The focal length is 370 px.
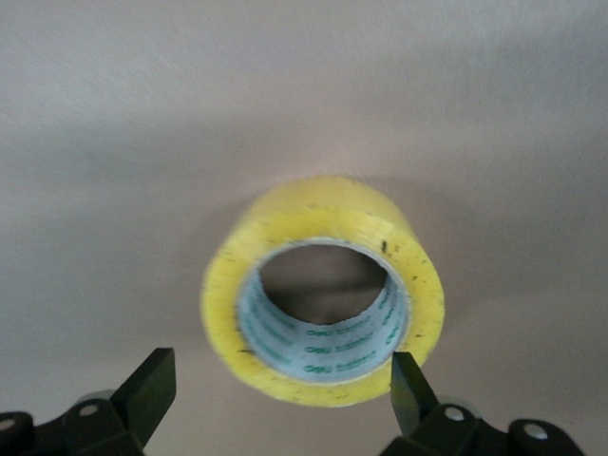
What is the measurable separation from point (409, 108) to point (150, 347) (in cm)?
21.2

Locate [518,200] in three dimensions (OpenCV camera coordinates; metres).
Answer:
(0.110, -0.016, 0.191)

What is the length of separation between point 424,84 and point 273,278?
129 millimetres

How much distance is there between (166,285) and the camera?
0.220 metres

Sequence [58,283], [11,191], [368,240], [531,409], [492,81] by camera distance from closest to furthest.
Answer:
1. [368,240]
2. [492,81]
3. [11,191]
4. [58,283]
5. [531,409]

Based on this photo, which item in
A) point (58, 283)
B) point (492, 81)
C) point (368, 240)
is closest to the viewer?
point (368, 240)

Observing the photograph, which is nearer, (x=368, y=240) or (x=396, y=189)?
(x=368, y=240)

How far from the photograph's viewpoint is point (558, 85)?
0.555 ft

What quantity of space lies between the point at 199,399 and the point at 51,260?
131 millimetres

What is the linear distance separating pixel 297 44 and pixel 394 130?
0.198 feet

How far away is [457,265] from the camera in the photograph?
0.675 feet

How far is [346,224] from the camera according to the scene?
0.144 metres

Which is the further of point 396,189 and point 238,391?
point 238,391

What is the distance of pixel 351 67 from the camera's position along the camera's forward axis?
0.556ft

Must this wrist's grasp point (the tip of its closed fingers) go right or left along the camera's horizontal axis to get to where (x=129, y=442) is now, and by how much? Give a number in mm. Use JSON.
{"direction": "left", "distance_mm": 32}

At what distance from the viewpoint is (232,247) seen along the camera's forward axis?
15.1cm

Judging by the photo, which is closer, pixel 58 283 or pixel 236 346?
pixel 236 346

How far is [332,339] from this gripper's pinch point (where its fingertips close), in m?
0.051

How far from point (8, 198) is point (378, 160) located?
0.669ft

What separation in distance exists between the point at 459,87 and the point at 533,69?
33 millimetres

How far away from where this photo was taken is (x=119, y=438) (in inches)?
3.47

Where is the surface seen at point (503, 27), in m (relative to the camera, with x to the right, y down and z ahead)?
(0.087, -0.091, 0.161)

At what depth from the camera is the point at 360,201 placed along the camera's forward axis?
0.517 feet

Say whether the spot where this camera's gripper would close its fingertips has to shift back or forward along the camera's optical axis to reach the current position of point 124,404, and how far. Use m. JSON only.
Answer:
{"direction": "back", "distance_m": 0.050}

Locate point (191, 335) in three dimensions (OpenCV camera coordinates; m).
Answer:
(-0.073, 0.066, 0.233)

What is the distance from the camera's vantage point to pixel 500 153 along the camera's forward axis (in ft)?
0.597

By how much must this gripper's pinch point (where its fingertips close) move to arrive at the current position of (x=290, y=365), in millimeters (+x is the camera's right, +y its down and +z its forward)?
(2, 5, 21)
